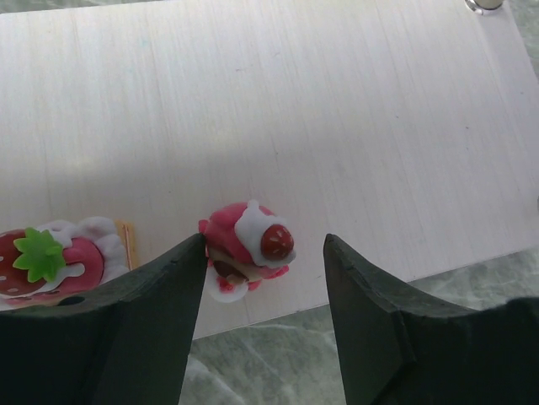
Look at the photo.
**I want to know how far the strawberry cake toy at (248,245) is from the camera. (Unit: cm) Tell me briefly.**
Close to 13 cm.

